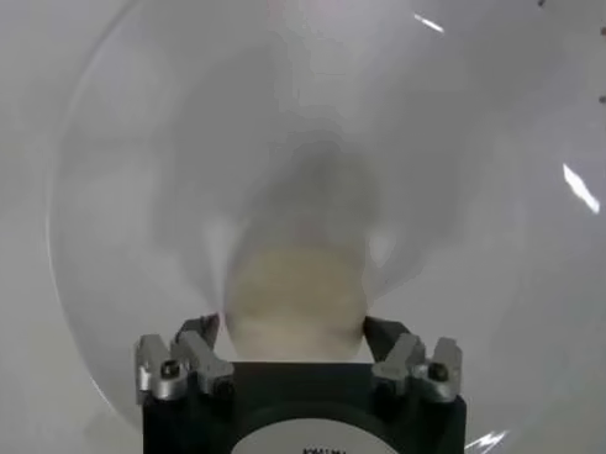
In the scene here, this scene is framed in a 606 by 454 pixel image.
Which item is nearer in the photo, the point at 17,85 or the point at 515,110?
the point at 17,85

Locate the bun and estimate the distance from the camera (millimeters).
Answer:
(298, 296), 232 millimeters

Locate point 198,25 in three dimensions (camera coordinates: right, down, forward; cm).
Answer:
(-5.6, -10.7, 21.0)

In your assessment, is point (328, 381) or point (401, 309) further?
point (401, 309)

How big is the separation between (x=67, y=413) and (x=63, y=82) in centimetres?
19.8

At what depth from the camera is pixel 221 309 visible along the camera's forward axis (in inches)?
9.40

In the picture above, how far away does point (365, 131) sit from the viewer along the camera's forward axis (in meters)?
0.244

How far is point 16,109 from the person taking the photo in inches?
8.49

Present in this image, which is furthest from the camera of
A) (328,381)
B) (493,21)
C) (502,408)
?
(502,408)

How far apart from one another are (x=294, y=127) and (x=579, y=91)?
0.162 meters

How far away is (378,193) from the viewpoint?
249 millimetres

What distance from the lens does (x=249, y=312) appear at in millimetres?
236

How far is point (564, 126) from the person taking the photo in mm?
246

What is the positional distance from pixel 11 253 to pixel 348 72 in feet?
0.730

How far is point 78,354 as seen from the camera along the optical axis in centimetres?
23.2

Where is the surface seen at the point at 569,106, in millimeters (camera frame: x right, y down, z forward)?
(152, -69, 243)

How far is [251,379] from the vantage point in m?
0.154

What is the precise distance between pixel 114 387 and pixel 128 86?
6.59 inches
